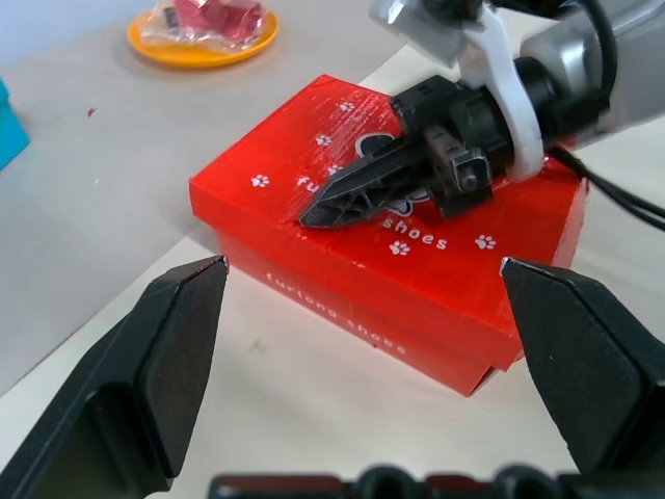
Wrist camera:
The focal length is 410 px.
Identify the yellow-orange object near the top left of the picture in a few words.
A small plate or shallow dish
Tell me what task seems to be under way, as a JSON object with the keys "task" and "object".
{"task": "handling or opening a box with robot grippers", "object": "red shoe box"}
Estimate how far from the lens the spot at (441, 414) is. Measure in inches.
9.3
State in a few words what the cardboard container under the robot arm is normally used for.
Holding a pair of shoes
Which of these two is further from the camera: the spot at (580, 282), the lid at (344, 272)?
lid at (344, 272)
